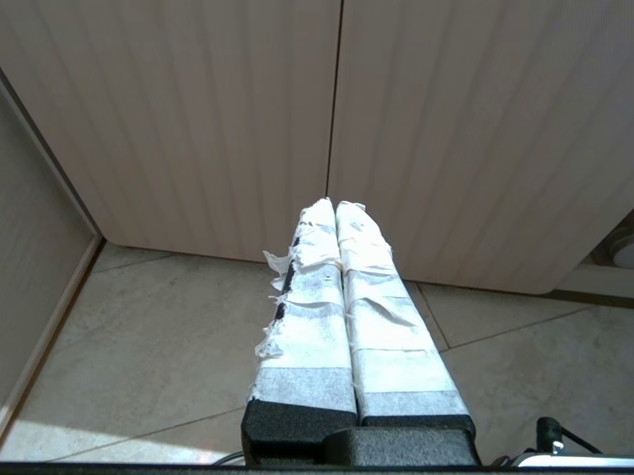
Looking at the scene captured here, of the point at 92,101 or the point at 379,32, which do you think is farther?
the point at 92,101

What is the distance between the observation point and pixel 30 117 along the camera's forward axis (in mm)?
612

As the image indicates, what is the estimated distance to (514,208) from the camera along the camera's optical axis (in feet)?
2.05

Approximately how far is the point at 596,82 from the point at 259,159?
399 mm

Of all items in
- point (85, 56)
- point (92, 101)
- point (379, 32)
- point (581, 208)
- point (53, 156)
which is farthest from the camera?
point (53, 156)

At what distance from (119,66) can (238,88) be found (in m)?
0.14

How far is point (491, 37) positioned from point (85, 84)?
0.47 metres

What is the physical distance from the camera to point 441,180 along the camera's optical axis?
1.961ft

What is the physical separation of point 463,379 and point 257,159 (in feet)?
1.68

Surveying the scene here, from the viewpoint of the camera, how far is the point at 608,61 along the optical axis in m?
0.44

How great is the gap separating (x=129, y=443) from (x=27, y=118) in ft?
1.69

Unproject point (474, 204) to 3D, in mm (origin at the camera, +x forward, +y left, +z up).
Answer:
(630, -224, 47)

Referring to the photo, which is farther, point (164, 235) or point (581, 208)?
point (164, 235)

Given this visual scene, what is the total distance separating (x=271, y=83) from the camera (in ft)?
1.64

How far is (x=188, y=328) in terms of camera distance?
2.588 ft

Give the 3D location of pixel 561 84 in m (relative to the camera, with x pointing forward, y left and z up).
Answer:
(0.463, -0.254, 0.159)

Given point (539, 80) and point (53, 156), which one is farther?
point (53, 156)

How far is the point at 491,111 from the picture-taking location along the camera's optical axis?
500mm

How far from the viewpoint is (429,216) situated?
0.66 metres

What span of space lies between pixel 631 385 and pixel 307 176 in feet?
2.19

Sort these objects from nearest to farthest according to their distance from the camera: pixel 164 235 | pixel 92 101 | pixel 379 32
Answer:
pixel 379 32 < pixel 92 101 < pixel 164 235

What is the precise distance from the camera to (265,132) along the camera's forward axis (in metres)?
0.56

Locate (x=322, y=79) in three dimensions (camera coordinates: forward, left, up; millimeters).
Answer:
(488, -5, 177)
